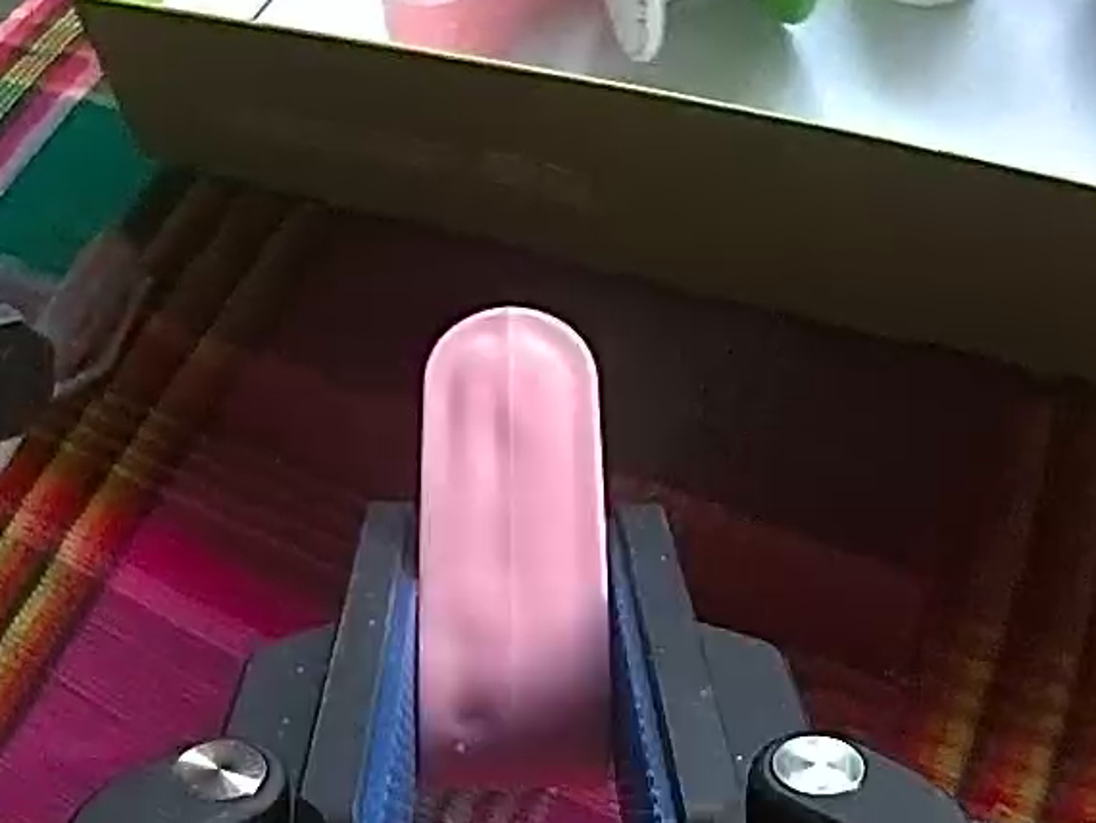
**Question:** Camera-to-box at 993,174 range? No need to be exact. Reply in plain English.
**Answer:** Maybe 0.12 m.

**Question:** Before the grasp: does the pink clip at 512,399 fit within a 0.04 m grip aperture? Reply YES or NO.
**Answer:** YES

